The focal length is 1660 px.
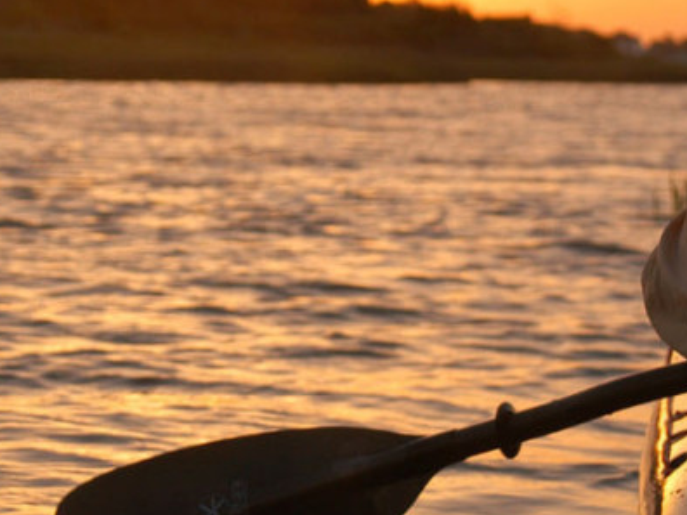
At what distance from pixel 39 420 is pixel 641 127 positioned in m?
25.8

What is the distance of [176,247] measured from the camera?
11.6 meters

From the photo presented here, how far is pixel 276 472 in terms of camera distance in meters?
4.57

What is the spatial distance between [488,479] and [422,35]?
7517 centimetres

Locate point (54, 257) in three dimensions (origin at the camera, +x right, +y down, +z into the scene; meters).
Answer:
(-1.86, 0.00, 10.88)

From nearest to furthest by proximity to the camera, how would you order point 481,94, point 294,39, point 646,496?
point 646,496 → point 481,94 → point 294,39

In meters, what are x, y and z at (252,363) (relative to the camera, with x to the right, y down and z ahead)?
(-0.41, 0.48, 7.53)

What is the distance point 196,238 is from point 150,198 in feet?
9.71

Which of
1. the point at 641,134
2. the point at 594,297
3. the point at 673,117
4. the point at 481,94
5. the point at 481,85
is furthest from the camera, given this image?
the point at 481,85

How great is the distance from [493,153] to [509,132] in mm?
5432

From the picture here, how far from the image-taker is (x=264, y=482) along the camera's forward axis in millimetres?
4579

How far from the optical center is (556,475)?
18.6 feet

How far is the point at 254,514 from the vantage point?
180 inches

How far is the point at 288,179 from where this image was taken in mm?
17272

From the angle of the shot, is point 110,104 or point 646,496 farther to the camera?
point 110,104

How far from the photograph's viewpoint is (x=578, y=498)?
539cm

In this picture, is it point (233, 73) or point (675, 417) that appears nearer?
point (675, 417)

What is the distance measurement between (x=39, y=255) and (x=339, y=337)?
338cm

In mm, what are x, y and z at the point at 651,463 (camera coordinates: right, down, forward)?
(698, 469, 3738)

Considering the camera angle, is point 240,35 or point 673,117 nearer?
point 673,117

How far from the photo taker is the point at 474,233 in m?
12.6

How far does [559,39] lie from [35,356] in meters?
72.7

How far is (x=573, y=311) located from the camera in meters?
9.17
